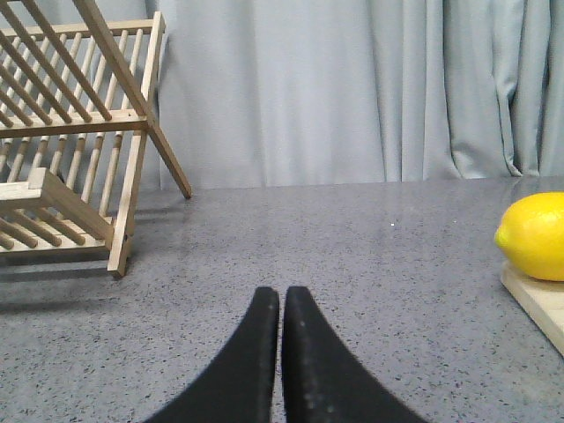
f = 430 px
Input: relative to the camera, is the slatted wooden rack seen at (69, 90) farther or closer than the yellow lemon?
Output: farther
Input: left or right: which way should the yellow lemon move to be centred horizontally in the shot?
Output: left
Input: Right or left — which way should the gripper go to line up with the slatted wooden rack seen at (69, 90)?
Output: left
